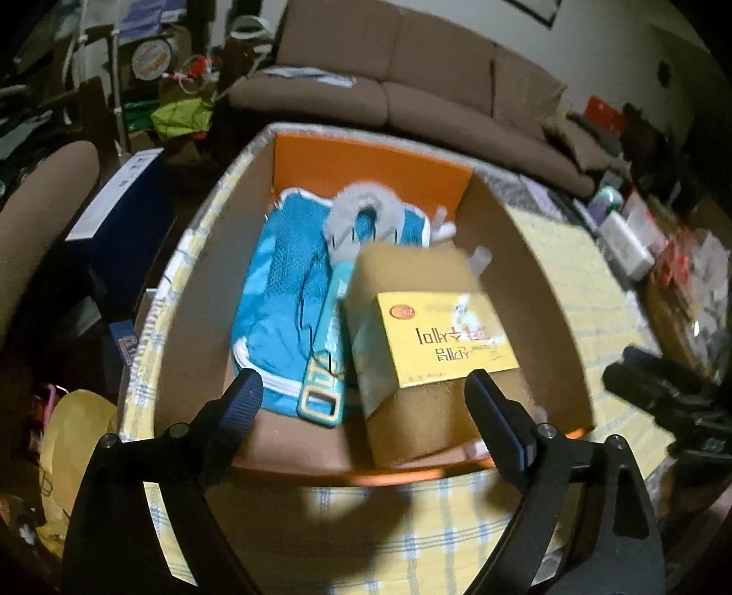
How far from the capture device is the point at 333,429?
0.176 metres

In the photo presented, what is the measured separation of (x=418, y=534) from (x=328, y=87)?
43.99 inches

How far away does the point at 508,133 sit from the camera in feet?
3.384

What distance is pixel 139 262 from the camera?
1.922 feet

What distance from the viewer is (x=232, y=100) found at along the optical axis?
0.750 metres

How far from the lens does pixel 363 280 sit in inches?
6.45

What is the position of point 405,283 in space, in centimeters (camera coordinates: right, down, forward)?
(2.3, -0.7, 15.8)

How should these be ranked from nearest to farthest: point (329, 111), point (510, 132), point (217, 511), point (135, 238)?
point (217, 511) → point (135, 238) → point (329, 111) → point (510, 132)

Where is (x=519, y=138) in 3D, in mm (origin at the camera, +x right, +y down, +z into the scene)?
(739, -740, 1041)

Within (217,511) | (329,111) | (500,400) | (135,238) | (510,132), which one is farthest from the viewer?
(510,132)

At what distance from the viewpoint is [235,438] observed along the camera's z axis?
77mm

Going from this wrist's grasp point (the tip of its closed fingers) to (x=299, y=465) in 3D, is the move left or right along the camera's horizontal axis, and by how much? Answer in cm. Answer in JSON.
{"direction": "left", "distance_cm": 4.2}

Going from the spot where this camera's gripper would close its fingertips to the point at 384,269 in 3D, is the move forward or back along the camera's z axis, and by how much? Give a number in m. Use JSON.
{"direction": "forward", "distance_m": 0.031}

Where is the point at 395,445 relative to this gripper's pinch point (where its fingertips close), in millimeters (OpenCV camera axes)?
(16, 39, -7)

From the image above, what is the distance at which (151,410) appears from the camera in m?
0.149

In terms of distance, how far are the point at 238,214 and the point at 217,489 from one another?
0.642 ft

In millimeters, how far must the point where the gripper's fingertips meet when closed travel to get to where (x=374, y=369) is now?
16

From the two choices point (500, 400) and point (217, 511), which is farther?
point (217, 511)

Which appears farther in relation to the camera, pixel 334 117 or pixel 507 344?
pixel 334 117

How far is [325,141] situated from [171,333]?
9.38 inches

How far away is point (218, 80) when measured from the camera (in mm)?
730

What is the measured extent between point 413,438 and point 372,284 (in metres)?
0.083

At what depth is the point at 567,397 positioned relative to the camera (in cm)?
15.2

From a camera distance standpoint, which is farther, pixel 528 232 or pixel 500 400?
pixel 528 232

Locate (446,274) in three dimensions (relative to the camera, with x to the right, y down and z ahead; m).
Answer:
(0.052, -0.013, 0.172)

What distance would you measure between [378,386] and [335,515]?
100 mm

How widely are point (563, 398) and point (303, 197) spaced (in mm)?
299
